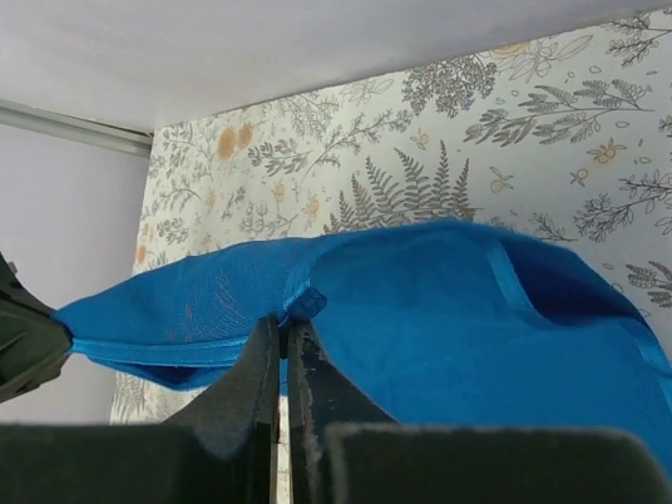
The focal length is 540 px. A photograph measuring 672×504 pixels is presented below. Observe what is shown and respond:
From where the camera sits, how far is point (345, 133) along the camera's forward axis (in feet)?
1.508

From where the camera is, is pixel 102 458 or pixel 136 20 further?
pixel 136 20

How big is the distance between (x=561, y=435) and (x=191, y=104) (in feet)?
2.076

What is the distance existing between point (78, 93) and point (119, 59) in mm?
172

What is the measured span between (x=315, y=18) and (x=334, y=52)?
0.055 meters

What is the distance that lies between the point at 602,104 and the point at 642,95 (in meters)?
0.019

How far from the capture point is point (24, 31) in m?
0.433

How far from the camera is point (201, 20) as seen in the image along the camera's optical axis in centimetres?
38.0

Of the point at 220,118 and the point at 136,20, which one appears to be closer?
the point at 136,20

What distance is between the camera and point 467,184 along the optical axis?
14.18 inches

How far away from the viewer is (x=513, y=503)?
31 millimetres

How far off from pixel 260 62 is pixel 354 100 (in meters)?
0.084

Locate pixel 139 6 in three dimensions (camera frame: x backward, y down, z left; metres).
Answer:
(-0.366, -0.170, 0.137)

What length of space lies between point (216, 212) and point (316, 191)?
0.598 ft

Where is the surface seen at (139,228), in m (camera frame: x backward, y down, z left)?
(-0.788, -0.035, 0.294)

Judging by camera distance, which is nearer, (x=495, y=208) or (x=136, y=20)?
(x=495, y=208)

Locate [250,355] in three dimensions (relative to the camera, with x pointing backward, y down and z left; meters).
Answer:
(-0.108, 0.021, 0.018)

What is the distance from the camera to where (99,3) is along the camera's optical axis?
14.39 inches

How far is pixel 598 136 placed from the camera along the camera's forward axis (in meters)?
0.301

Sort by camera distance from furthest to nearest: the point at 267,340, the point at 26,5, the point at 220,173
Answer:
the point at 220,173
the point at 26,5
the point at 267,340

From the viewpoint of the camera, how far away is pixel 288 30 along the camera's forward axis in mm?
379

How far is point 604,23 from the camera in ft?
1.009

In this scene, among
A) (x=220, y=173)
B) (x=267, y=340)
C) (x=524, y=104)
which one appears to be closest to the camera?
(x=267, y=340)
